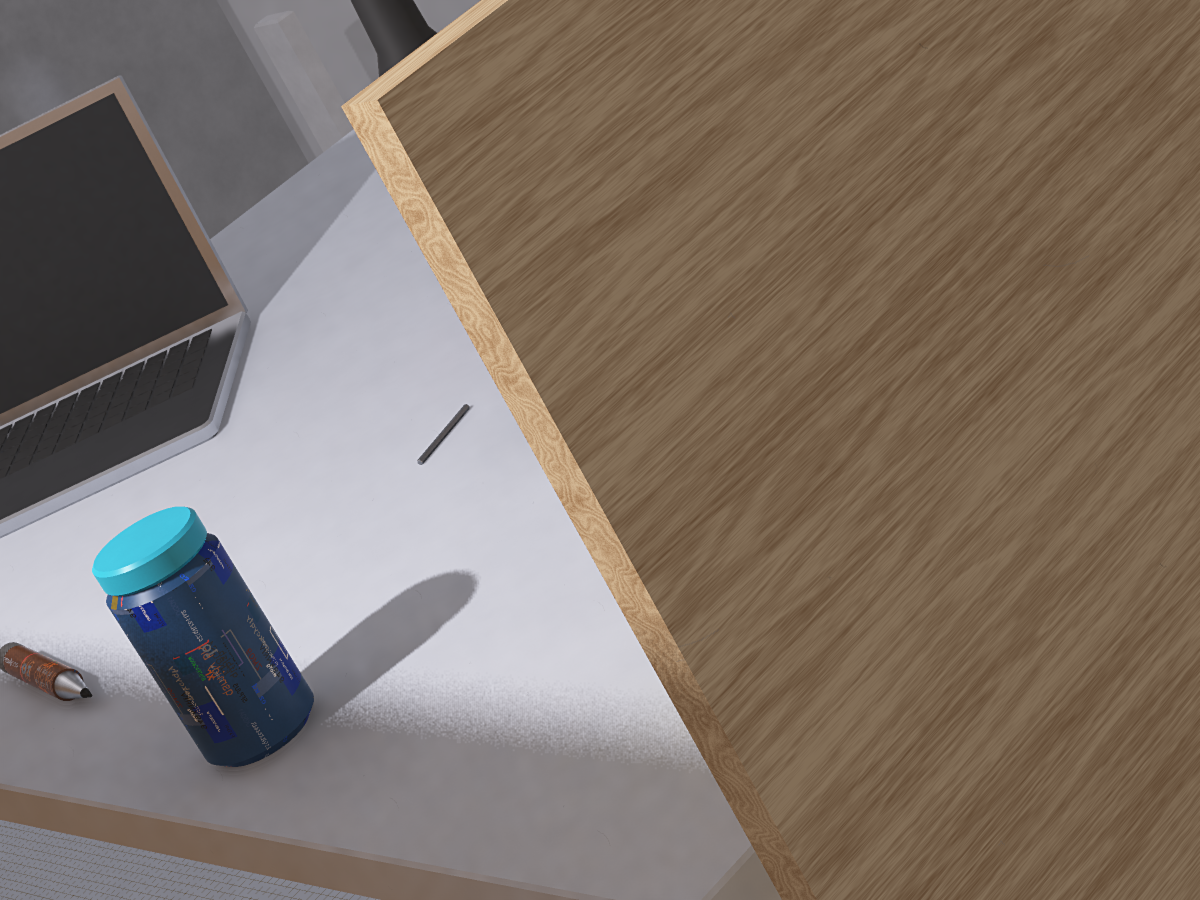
Estimate the distance from the camera to the spot at (1,290). Report lengths in feet.
Answer:
Approximately 6.7 ft.
Depth to the marker at (42,672), please. Report lengths in feet.
Answer:
5.2 ft from the camera.
Tell me: the jar at (203,637) or the spot at (215,152), which is nearer the camera?
Answer:
It looks like the jar at (203,637) is nearer.
Which is the more distant of the spot at (201,193) and the spot at (205,599)?
Answer:
The spot at (201,193) is farther.
how much farther is the spot at (261,899) compared to the spot at (84,115)
Report lengths in feet.
Answer:
3.4 ft, approximately.
Find the depth of the spot at (161,628). Report lengths in feet.
Answer:
It's 4.5 ft away.
